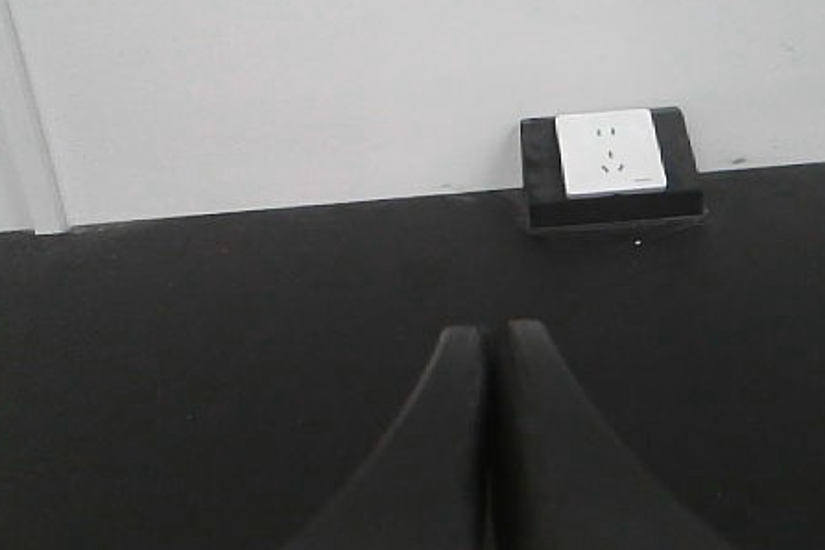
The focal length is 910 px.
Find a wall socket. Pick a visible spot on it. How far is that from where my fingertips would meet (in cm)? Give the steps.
Where the fingertips would meet: at (492, 382), depth: about 12.0 cm
Wall socket: at (611, 155), depth: about 78.0 cm
Forward = object depth - fingertip depth = 78.0 - 12.0 = 66.0 cm
Right of the fingertips: about 10.4 cm
Down from the fingertips: about -3.0 cm
Distance = sqrt(forward^2 + right^2 + down^2) = sqrt(66.0^2 + 10.4^2 + (-3.0)^2) = 66.9 cm
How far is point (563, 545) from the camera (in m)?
0.069
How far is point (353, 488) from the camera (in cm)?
7.7
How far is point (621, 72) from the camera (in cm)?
81.2
